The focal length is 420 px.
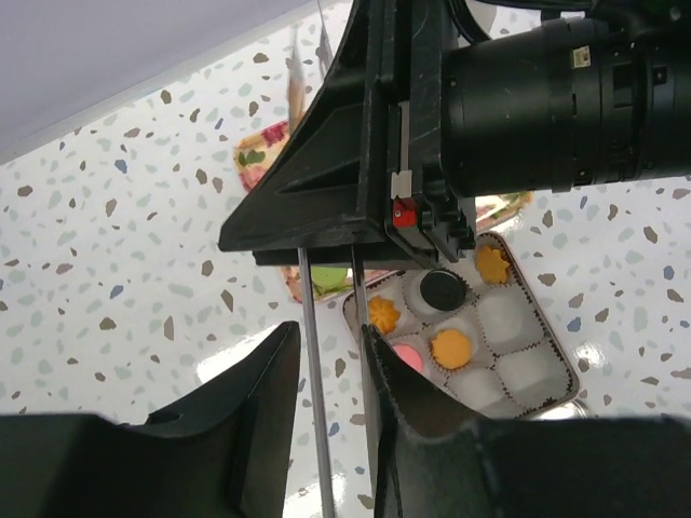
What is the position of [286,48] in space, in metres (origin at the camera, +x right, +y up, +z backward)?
(-0.083, 0.271, -0.529)

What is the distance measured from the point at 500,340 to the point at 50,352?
506mm

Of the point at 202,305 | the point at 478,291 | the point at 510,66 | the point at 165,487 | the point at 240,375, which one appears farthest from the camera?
the point at 202,305

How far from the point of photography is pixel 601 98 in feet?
0.41

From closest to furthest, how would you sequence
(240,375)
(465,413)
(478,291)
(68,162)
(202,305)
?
(465,413)
(240,375)
(478,291)
(202,305)
(68,162)

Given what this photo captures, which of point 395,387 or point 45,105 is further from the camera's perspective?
point 45,105

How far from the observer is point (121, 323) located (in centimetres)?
47.9

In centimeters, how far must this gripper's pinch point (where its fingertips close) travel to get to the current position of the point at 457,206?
6.3

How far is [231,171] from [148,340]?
21.8 cm

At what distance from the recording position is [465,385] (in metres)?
0.44

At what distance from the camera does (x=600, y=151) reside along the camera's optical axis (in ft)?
0.43

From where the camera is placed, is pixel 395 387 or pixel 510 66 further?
pixel 510 66

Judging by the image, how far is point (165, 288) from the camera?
483mm

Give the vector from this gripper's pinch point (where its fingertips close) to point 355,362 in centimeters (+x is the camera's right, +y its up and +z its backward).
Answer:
(1.2, -8.4, -31.2)

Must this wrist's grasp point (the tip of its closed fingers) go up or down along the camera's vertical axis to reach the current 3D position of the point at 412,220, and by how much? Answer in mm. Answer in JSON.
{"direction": "up", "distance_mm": 38}

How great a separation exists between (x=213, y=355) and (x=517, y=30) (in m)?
0.54

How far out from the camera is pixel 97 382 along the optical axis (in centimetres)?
46.9

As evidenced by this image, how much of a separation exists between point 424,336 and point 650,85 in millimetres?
346

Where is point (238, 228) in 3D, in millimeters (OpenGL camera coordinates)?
(-48, 14, -177)

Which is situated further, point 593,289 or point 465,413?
point 593,289

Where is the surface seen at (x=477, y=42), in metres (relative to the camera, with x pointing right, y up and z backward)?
(0.047, 0.083, -0.158)

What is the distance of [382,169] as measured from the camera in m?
0.14

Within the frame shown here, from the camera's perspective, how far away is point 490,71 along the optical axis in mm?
138

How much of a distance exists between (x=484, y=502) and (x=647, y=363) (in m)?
0.52

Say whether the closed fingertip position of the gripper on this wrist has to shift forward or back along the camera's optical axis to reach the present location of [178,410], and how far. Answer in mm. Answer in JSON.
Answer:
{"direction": "back", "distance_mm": 74}

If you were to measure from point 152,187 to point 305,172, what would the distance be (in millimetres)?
408

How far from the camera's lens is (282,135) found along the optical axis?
50.5 centimetres
